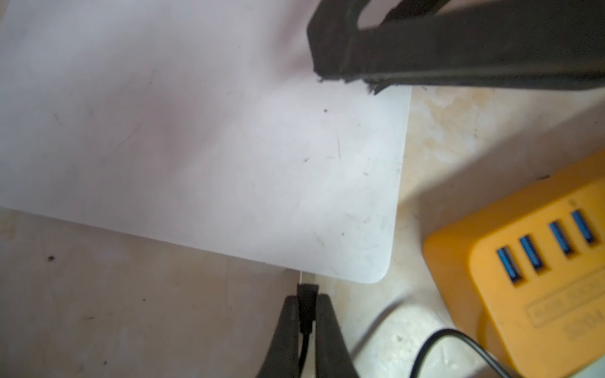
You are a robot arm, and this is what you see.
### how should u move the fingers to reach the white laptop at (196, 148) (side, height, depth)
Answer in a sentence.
The displacement from the fingertips to the white laptop at (196, 148) in the end-effector frame is 4.9 cm left, 5.9 cm up and 3.0 cm forward.

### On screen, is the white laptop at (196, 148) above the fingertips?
Yes.

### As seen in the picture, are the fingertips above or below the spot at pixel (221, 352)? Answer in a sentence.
In the picture, the fingertips are above the spot at pixel (221, 352).

